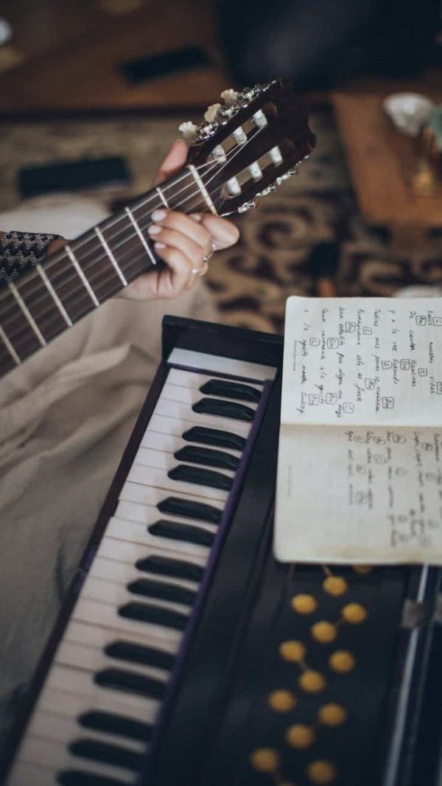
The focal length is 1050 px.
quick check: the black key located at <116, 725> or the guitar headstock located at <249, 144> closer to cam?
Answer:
black key
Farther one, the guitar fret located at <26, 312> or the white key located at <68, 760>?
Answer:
guitar fret
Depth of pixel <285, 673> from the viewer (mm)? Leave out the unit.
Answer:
767
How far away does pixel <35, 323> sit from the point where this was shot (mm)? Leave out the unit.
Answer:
893
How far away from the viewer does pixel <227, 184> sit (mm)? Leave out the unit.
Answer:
932
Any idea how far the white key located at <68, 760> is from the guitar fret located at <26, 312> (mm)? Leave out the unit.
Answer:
361
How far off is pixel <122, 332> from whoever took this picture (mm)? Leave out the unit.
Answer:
1178
